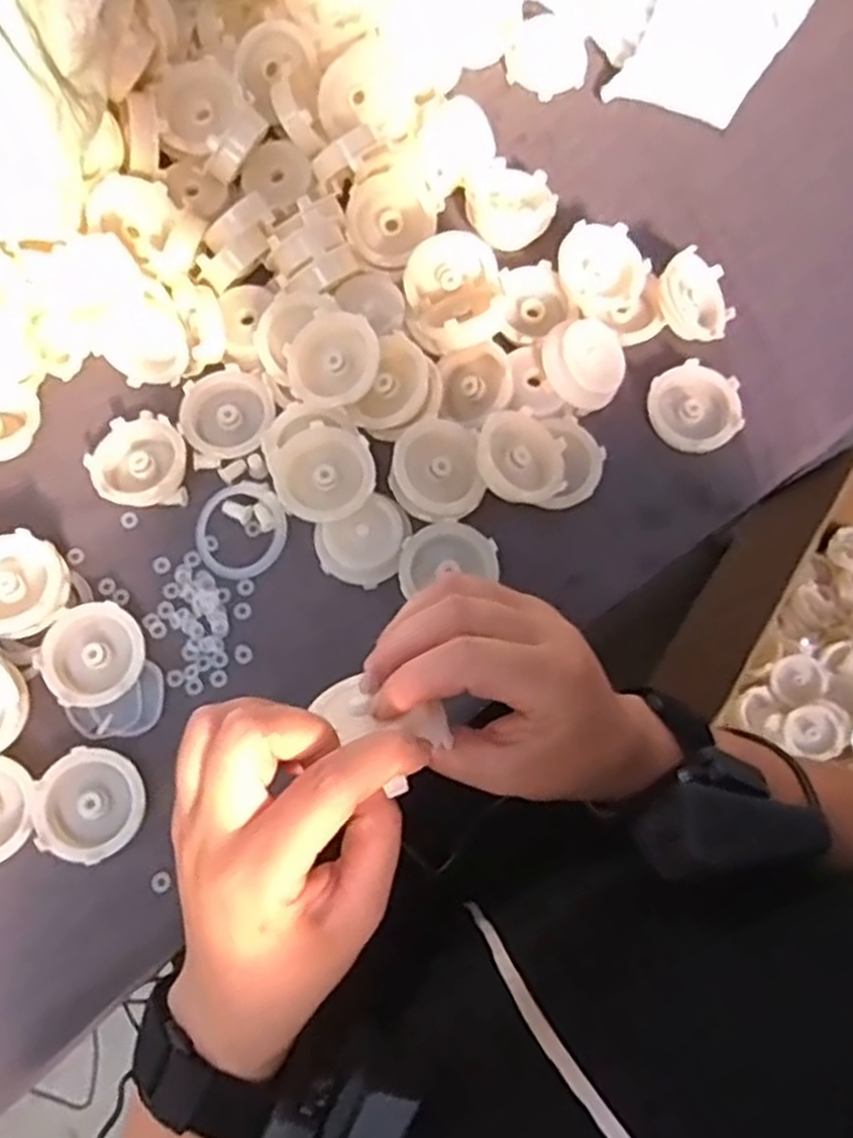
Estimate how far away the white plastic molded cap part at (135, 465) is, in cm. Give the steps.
Edges: (84, 459), (187, 459)
Real size ≈ 5.9 cm
Size in the image = 187 - 84 = 103 px
Focal length ≈ 810 px
Distance from the camera = focal length × real size / size in the image = 810 × 5.9 / 103 = 46.4 cm
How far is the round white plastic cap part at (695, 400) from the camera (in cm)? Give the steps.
Edges: (646, 407), (742, 407)
Real size ≈ 5.7 cm
Size in the image = 742 - 646 = 96 px
Distance from the camera = focal length × real size / size in the image = 810 × 5.7 / 96 = 48.1 cm
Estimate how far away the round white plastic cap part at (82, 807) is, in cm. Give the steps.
Edges: (86, 746), (86, 866)
Real size ≈ 6.1 cm
Size in the image = 866 - 746 = 120 px
Distance from the camera = focal length × real size / size in the image = 810 × 6.1 / 120 = 41.2 cm
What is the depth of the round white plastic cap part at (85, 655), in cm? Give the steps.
Edges: (38, 655), (146, 655)
Real size ≈ 5.8 cm
Size in the image = 146 - 38 = 108 px
Distance from the camera = focal length × real size / size in the image = 810 × 5.8 / 108 = 43.5 cm
